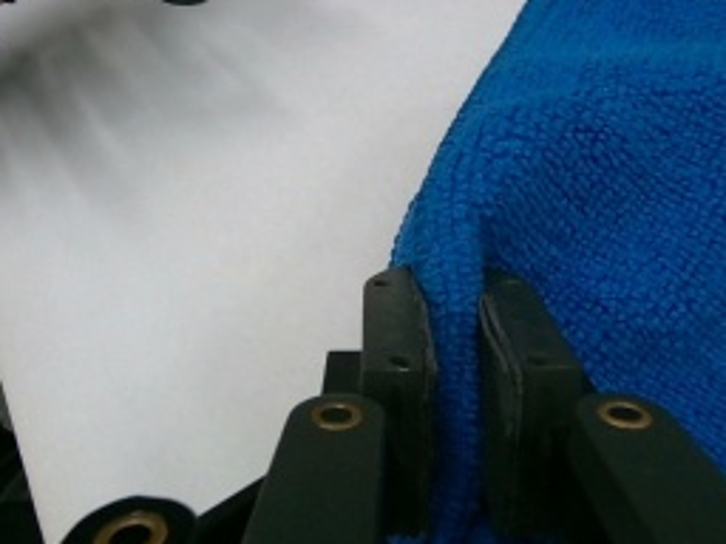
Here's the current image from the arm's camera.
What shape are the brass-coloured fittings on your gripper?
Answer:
They are round rings with a hole in the middle.
Is the spot at (625, 267) nearer to the point the photo was taken from than the spot at (148, 188)?
Answer:
Yes.
Quick one: depth of the blue cloth at pixel (696, 222)? Answer in centimetres. No need to be exact. Say it as you would aloud.
Answer:
Eleven centimetres.
The spot at (602, 236) or the spot at (38, 383), farther from camera?
Answer:
The spot at (38, 383).
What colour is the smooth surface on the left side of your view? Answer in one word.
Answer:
White
what is distance of the spot at (409, 38) to the camera
Answer in centimetres. No need to be exact. Say it as you would aloud.
Answer:
Twenty-one centimetres.
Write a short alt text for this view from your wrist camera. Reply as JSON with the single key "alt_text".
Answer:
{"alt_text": "A black robot gripper with a fold of textured blue cloth between its fingers, above a white surface."}
